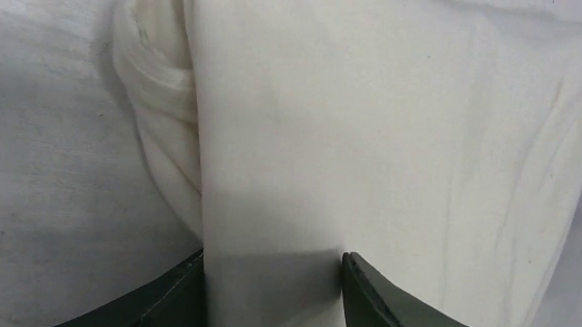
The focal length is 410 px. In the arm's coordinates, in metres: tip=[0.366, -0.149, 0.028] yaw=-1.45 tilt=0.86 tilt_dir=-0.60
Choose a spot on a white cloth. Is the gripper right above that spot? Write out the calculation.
White cloth: pixel (383, 121)
Going straight down, the gripper lands at: (278, 259)
Offset right in the image ≈ 0.051 m
Offset up in the image ≈ 0.047 m
Image right, in the arm's axes = (cos(yaw), sin(yaw)) = (cos(-1.45), sin(-1.45)) = (0.121, -0.993)
Image up, in the arm's axes = (-sin(yaw), cos(yaw)) = (0.993, 0.121)
Move = offset right × image right + offset up × image up = 0.051 × (0.121, -0.993) + 0.047 × (0.993, 0.121) = (0.053, -0.045) m
Target = tip + move = (0.366, -0.149) + (0.053, -0.045) = (0.419, -0.194) m
Distance to move = √(0.053² + (-0.045)²) = 0.070 m
Lined up (within 0.02 m)? 0.070 ≥ 0.02, so no
